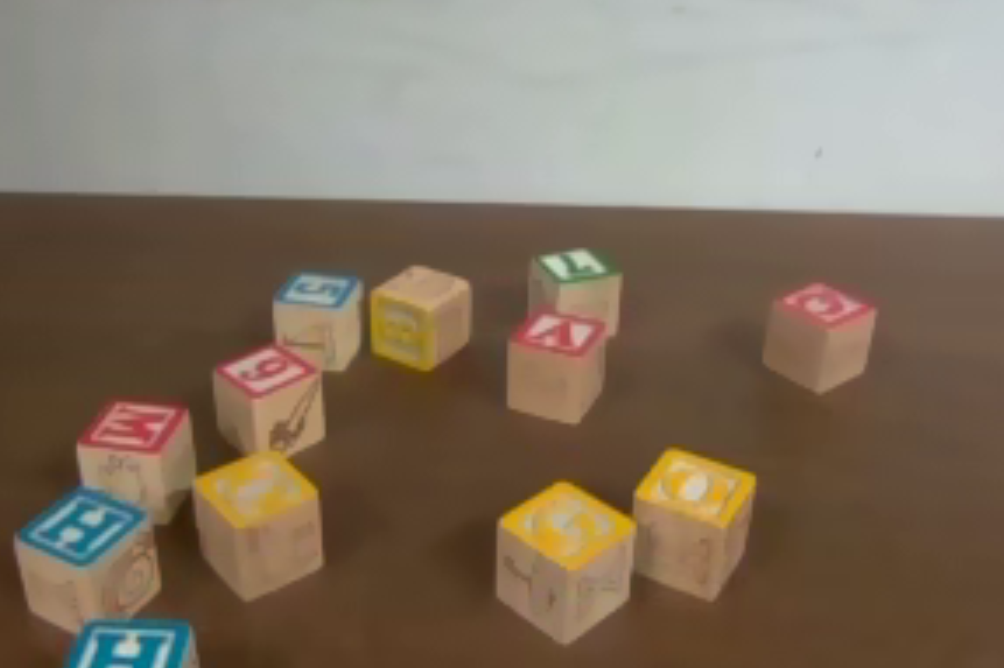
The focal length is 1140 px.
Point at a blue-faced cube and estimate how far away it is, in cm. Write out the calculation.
Position in the image: (89, 568)
Edge pixels: (23, 576), (150, 537)
Span in the image = √((150 − 23)² + (576 − 537)²) = 133 px
Physical span ≈ 3.9 cm
Distance from the camera = focal length × physical span / span in the image = 1140 × 3.9 / 133 = 33.4 cm
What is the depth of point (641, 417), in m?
0.45
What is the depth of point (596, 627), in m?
0.35
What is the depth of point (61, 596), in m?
0.34
